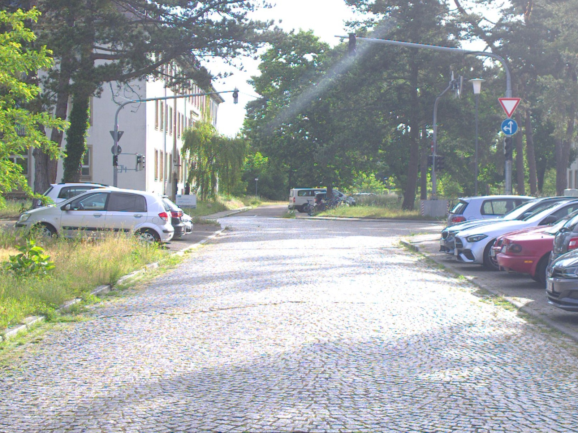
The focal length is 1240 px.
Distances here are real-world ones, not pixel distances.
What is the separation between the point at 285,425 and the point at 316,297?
32.3 ft

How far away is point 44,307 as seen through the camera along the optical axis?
14.7 metres

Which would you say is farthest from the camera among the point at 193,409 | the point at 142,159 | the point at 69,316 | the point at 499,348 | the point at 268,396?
the point at 142,159

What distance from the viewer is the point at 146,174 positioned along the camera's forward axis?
3097 inches

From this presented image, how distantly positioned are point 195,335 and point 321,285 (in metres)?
6.67

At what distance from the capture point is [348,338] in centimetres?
1282

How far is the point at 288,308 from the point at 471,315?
2345mm

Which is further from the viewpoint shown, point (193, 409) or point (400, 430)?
point (193, 409)

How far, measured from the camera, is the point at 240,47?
52002 millimetres

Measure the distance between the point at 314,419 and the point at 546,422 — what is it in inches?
63.6

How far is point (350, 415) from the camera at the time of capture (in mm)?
8483

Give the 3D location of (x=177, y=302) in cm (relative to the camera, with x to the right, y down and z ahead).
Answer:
(-153, 118, 1697)

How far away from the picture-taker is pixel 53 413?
8599 millimetres

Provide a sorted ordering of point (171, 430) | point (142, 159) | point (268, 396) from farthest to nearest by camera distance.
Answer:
point (142, 159) > point (268, 396) > point (171, 430)

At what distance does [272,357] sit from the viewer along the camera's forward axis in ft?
37.4

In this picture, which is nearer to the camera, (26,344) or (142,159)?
(26,344)

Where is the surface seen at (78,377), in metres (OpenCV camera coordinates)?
(-1.76, 1.34, 10.34)

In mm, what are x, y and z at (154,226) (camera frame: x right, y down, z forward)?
(-3207, 226, 29562)

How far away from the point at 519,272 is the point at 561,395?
1099 centimetres

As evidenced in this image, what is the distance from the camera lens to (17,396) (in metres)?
9.34

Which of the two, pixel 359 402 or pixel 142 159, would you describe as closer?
pixel 359 402

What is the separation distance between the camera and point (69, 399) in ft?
30.1

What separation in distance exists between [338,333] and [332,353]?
1.45 meters
